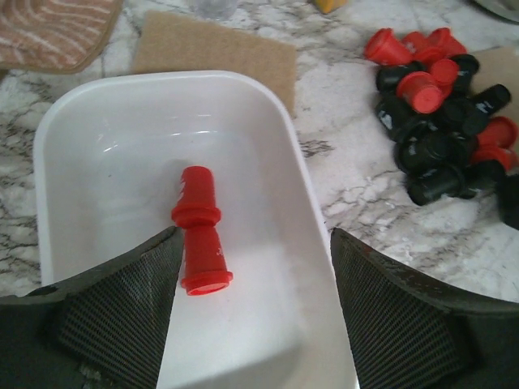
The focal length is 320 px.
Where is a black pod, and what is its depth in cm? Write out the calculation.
Position in the image: (496, 96)
Endpoints: (485, 89), (499, 109)
Apparent span = sqrt((499 - 485)^2 + (109 - 89)^2) = 24 px
True span: about 2.5 cm
Depth = focal length * true span / apparent span = 320 * 2.5 / 24 = 33.3 cm
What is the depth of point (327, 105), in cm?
32.0
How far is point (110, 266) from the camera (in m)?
0.10
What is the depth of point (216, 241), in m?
0.23
